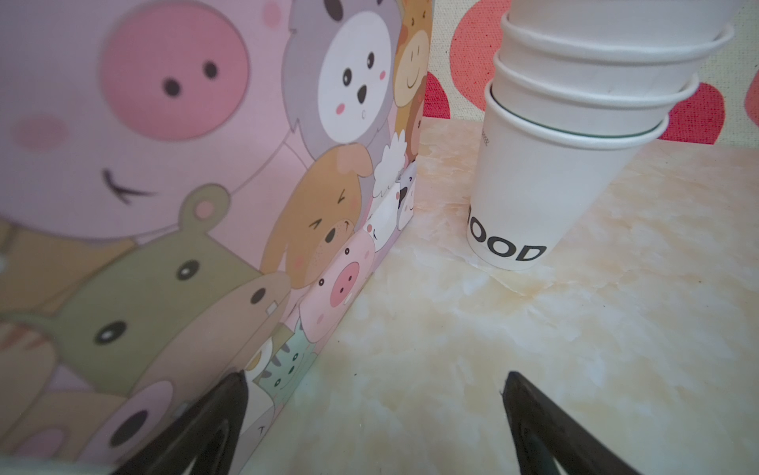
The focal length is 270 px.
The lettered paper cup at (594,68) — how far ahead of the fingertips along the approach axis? About 0.059 meters
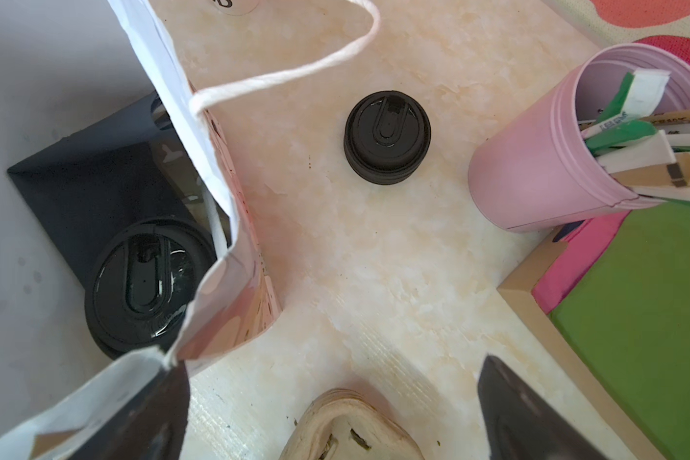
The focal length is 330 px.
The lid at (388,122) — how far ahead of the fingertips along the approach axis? About 0.260 meters
